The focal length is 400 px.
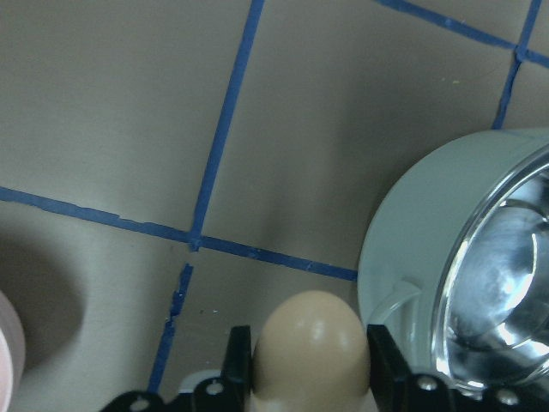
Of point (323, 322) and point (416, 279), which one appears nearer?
point (323, 322)

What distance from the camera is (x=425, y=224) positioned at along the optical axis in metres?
0.264

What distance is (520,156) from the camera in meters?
0.237

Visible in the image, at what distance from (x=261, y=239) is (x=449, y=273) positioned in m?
0.161

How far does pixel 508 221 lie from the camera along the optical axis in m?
0.331

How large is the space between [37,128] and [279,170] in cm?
19.2

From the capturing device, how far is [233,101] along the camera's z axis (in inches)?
12.91

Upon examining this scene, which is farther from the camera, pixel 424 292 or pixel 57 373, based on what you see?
pixel 57 373

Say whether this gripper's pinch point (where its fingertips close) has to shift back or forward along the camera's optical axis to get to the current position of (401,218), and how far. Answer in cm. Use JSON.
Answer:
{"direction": "forward", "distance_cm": 12.9}

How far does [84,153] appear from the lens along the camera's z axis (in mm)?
313

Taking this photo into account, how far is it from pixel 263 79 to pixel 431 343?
0.765 ft

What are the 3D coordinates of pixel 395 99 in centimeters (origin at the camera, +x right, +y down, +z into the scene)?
(10.4, -9.6, 35.1)

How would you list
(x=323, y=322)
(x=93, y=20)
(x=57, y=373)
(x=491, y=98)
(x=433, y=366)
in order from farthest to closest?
(x=491, y=98) → (x=57, y=373) → (x=93, y=20) → (x=433, y=366) → (x=323, y=322)

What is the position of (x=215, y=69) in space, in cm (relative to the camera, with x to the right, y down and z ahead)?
(-5.0, -11.2, 32.3)

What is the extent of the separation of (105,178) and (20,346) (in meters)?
0.133

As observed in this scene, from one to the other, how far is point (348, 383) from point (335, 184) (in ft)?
0.748

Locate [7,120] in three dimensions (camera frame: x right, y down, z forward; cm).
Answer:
(-20.5, -6.6, 30.1)

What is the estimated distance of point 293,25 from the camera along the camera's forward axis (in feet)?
1.082

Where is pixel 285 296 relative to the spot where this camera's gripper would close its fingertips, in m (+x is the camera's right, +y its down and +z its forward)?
(-0.005, 0.022, 0.193)

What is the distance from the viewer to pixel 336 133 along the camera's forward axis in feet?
1.133

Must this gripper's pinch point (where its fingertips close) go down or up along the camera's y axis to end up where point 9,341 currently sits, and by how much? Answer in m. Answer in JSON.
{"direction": "down", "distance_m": 0.028}

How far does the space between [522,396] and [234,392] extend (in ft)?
0.250

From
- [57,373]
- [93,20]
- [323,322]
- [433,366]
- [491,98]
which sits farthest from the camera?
[491,98]

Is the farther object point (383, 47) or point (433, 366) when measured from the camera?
point (383, 47)

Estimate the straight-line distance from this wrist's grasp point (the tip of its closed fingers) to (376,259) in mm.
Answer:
156

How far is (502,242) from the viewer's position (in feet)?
1.102

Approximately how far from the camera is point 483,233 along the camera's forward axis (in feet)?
1.090
